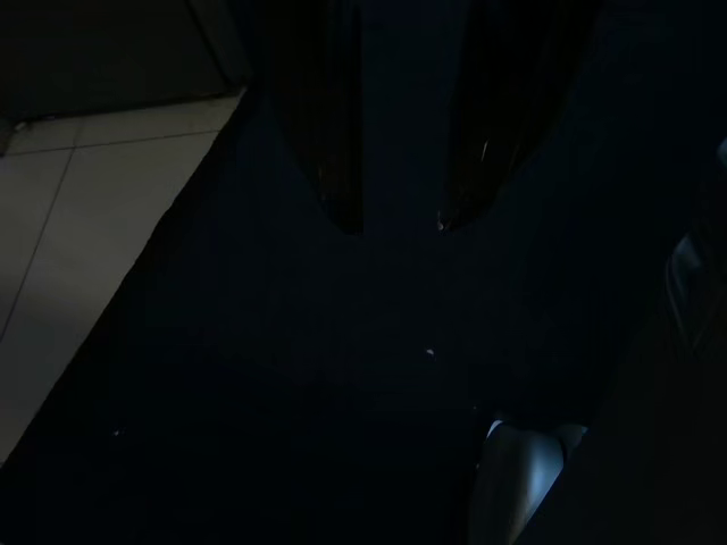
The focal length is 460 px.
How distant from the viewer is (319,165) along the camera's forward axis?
0.079 metres

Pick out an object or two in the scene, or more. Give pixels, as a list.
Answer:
- dark mat (284, 375)

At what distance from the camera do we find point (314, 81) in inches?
2.59

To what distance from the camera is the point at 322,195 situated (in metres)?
0.085

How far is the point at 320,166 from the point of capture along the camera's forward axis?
79 millimetres

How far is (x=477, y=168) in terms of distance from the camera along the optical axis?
0.081 m
